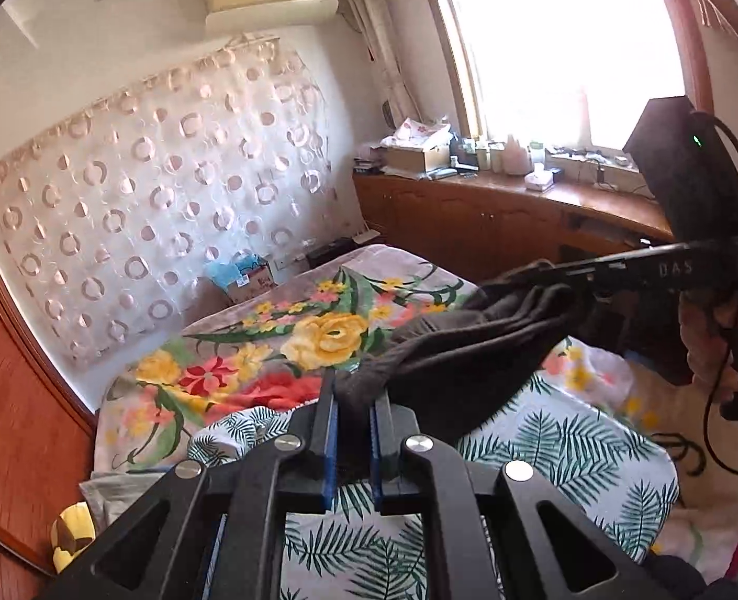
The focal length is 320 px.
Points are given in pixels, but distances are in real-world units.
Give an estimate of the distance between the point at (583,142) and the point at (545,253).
roughly 0.650 m
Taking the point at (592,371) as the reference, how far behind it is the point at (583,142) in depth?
roughly 0.502 m
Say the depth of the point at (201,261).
roughly 1.709 m
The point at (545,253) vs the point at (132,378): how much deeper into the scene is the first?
roughly 0.294 m
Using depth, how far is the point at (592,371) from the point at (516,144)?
roughly 1.152 m
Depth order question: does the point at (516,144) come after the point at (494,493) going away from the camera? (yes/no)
yes
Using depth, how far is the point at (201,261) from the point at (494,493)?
roughly 1.952 m
